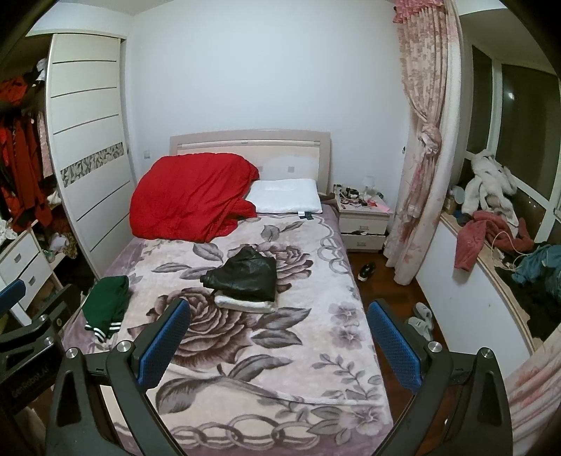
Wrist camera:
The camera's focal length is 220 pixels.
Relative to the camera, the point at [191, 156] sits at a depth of 176.8 centimeters.
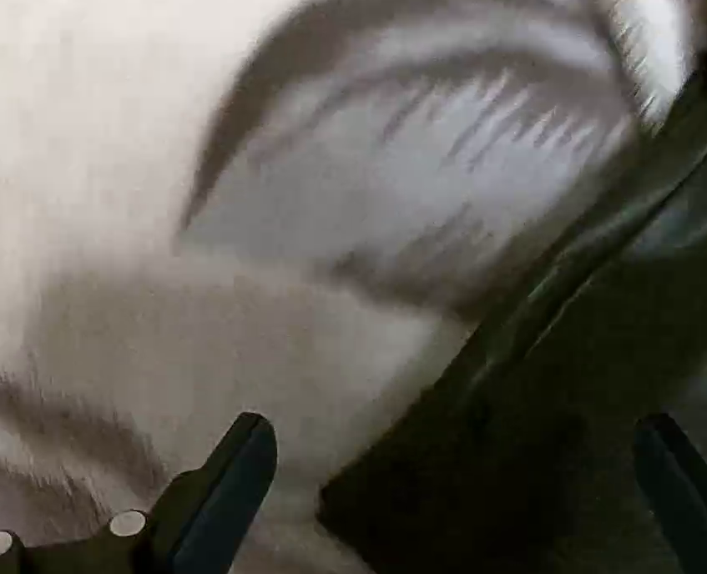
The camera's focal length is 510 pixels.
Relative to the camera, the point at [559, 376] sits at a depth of 15.4 centimeters.
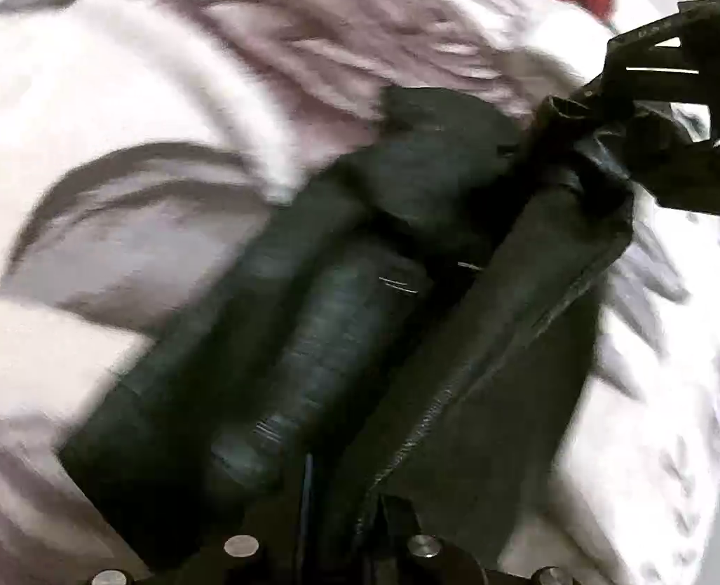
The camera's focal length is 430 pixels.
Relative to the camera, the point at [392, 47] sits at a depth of 38.9 centimeters.
